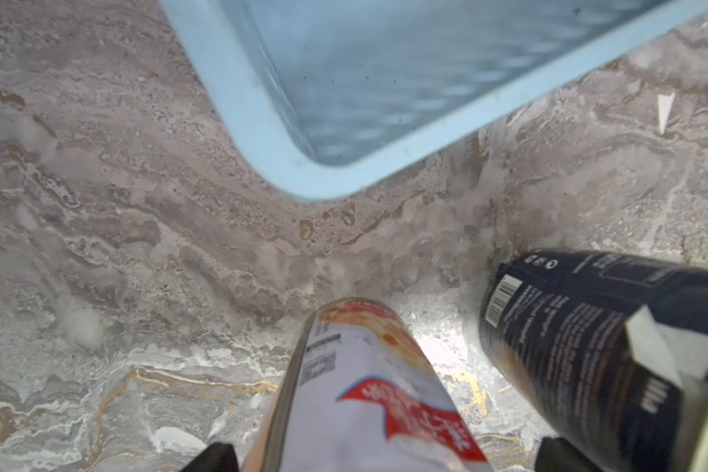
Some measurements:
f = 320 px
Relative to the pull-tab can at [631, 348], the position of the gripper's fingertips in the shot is lower.
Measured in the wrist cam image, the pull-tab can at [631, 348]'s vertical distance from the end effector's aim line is 0.030 m up.
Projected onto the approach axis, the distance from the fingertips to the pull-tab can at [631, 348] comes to 0.006 m.
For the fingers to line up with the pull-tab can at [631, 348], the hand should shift 0.066 m right.
